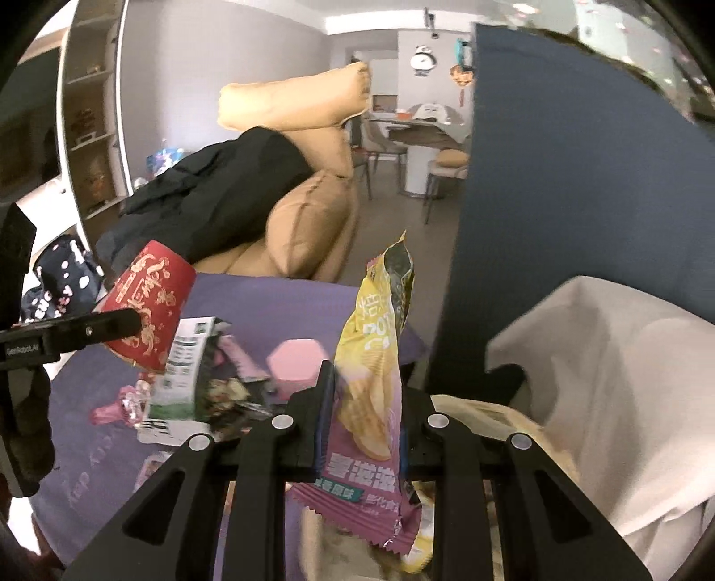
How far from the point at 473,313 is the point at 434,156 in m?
2.50

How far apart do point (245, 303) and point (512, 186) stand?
16.13 inches

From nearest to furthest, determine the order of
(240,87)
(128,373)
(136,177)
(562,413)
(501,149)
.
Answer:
1. (562,413)
2. (501,149)
3. (128,373)
4. (240,87)
5. (136,177)

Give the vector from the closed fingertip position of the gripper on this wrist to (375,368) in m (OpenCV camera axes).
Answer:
(0.005, -0.013, -0.037)

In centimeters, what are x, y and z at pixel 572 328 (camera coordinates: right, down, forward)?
(25.1, 3.2, 25.0)

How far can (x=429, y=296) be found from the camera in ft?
4.65

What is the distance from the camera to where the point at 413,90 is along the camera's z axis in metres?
3.12

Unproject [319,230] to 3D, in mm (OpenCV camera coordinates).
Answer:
(-71, -132, 506)

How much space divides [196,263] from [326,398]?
0.63 m

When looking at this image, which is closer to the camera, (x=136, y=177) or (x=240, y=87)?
(x=240, y=87)

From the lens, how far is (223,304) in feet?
1.38

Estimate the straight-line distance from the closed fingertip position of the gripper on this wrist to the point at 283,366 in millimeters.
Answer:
165

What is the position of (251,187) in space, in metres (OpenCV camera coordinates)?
(-0.265, -0.284, 0.617)

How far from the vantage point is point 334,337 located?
350mm

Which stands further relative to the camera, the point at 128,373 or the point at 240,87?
the point at 240,87

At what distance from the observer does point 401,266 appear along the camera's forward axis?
11.8 cm

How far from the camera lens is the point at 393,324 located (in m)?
0.10

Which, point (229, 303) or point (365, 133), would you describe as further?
point (365, 133)

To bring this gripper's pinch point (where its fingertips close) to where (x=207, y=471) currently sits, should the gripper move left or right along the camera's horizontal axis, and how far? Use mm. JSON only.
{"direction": "left", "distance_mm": 40}

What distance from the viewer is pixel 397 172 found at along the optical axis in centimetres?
321.7

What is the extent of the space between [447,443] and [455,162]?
2.10m

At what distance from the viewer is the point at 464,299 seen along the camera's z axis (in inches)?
14.28

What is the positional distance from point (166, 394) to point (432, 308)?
1.27 m

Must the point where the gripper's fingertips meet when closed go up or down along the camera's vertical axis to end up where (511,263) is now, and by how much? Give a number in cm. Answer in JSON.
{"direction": "up", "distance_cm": 8.4}

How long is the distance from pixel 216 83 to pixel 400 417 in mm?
2965

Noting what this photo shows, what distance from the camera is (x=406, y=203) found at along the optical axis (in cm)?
252.7

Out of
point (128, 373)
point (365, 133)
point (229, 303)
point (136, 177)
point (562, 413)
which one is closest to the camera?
point (562, 413)
